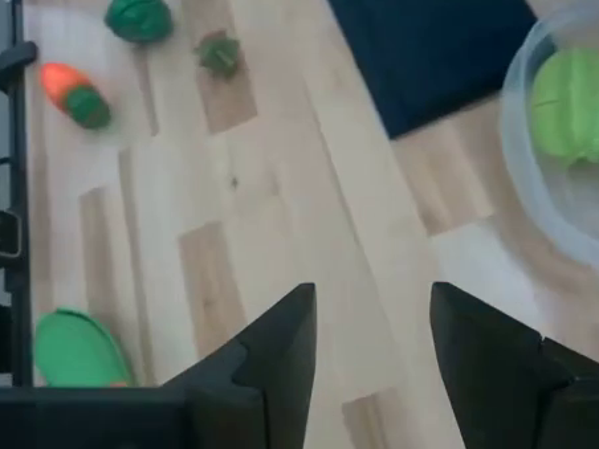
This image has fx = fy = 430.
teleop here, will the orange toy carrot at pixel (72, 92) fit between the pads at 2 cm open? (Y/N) N
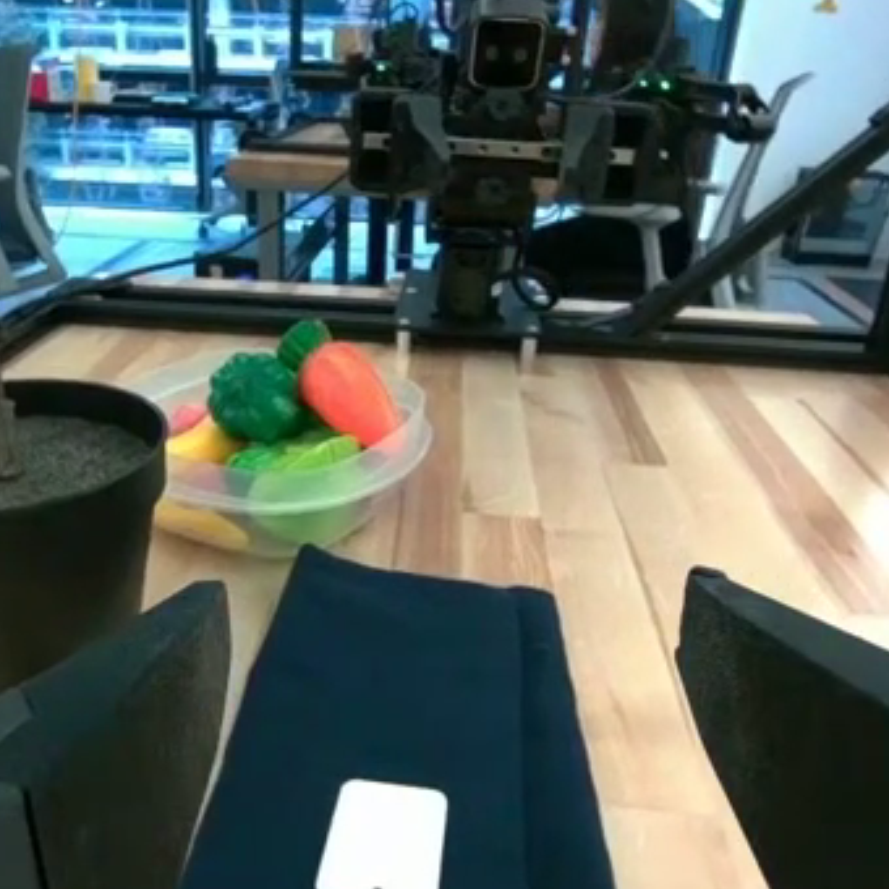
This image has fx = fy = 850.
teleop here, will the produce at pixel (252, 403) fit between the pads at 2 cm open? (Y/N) N
